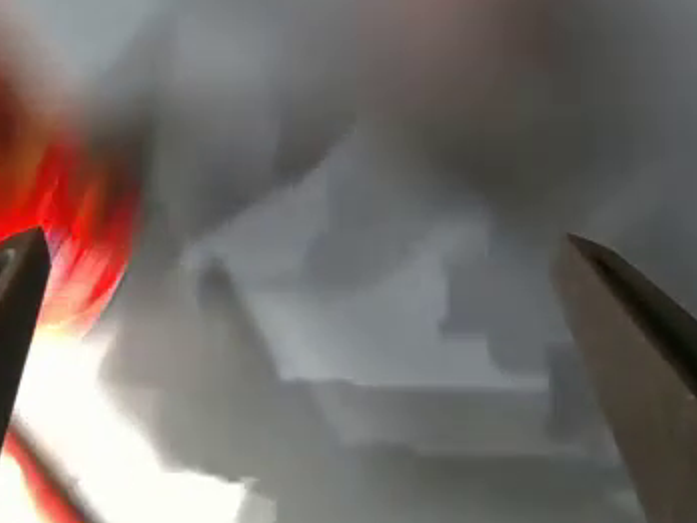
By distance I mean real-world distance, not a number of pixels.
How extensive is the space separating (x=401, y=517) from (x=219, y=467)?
0.182ft

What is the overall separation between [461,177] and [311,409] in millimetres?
87

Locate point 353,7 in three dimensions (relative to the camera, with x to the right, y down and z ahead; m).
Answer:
(0.001, -0.089, 0.233)

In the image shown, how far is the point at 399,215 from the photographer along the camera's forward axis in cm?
21.5

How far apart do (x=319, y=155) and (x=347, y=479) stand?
104 millimetres

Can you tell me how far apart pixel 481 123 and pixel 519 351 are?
0.073 metres

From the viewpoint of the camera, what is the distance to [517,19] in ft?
0.752

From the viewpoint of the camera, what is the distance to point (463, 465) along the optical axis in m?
0.196

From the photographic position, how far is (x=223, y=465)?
19.5 cm

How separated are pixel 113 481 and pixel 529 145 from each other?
167 mm

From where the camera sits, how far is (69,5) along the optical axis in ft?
0.781

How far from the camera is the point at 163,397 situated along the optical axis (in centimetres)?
20.0

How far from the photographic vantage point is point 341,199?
8.53 inches

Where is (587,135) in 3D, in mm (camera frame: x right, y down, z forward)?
(73, -39, 216)

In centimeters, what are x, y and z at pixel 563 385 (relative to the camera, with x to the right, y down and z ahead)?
(6.2, 3.7, 20.2)

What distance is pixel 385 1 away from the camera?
0.233m

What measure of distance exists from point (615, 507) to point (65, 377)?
16.9 centimetres

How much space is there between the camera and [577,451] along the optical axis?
0.647ft
